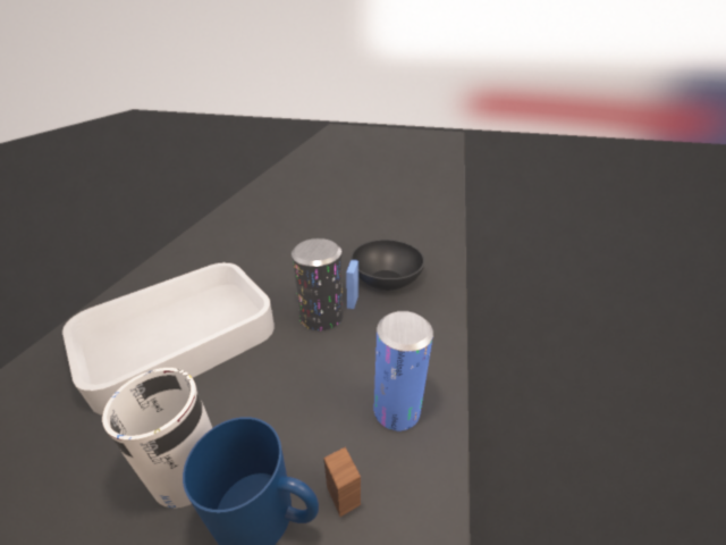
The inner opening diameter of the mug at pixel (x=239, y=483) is 7 centimetres.
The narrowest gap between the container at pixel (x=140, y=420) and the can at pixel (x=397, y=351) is 16 centimetres.
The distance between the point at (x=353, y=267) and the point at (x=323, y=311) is 8 centimetres.
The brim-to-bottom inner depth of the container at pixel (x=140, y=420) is 11 centimetres.
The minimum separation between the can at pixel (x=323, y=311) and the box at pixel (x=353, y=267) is 1 centimetre.
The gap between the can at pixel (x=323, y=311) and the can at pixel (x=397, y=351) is 13 centimetres.
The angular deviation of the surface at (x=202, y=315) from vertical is 90°.
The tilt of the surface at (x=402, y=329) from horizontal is 0°.
